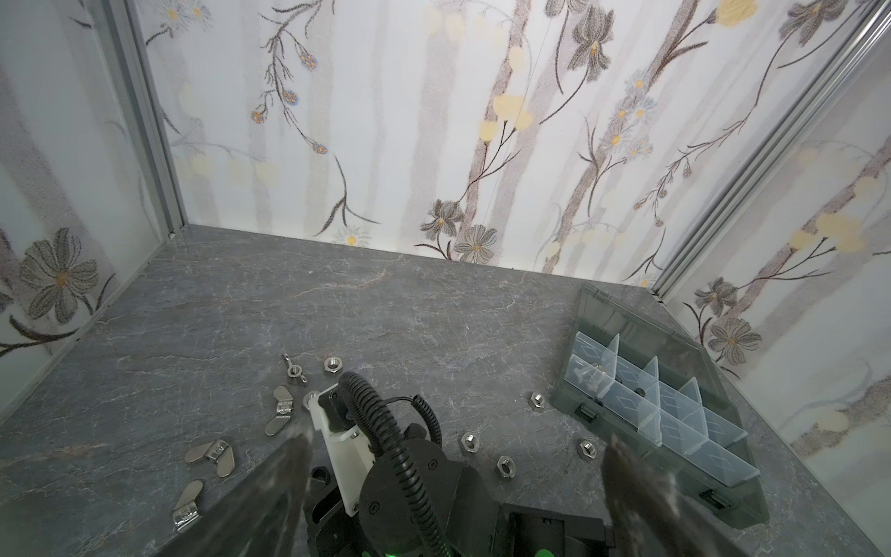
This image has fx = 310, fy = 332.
<question>To line up with the thin silver nut seen at x=506, y=467, should the gripper head left or head right?</question>
<answer>right</answer>
<question>Is the shiny silver nut seen at x=586, y=447 at a distance of more than 80 cm from the gripper's fingertips, in a straight line? Yes or no?</question>
<answer>no</answer>
<question>Does 10 cm of forward motion undershoot the thin silver nut seen at x=506, y=467, in terms of where the gripper's fingertips end up? Yes or no?</question>
<answer>yes</answer>
